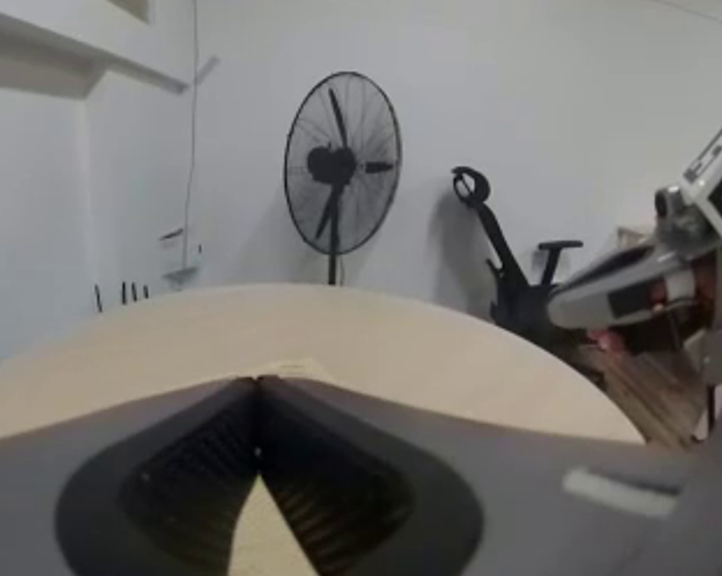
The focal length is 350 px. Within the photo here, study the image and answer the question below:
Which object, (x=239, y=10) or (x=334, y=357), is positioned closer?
(x=334, y=357)

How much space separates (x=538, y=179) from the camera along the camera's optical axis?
1.83 meters

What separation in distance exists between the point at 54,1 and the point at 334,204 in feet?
4.04

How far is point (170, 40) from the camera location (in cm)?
114.8

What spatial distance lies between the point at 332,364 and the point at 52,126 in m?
1.13

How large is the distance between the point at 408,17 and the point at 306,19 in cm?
52.4

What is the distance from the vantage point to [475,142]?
1.74 m

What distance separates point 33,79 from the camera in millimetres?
610

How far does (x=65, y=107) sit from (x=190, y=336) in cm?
97.1

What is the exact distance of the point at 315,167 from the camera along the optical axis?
4.735ft

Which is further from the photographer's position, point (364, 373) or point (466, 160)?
point (466, 160)

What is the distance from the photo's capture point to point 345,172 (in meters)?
1.40

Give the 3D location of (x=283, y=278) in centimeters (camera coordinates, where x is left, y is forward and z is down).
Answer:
(42.1, 191.8, -4.5)

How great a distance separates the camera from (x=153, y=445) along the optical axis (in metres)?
0.07

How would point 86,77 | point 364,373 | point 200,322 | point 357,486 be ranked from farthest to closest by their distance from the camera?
point 86,77
point 200,322
point 364,373
point 357,486

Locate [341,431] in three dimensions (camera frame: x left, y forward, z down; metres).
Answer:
(0.004, 0.085, 0.034)

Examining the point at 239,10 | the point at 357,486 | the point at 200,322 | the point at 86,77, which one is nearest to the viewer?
the point at 357,486

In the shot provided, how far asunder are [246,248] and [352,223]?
2.076 ft

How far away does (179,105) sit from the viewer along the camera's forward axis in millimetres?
1398

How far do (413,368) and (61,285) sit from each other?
3.754ft

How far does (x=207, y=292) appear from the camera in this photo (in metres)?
0.81

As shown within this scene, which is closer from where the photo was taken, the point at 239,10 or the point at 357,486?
the point at 357,486

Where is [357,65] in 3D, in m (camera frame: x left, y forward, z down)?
(-0.039, 1.546, -1.091)
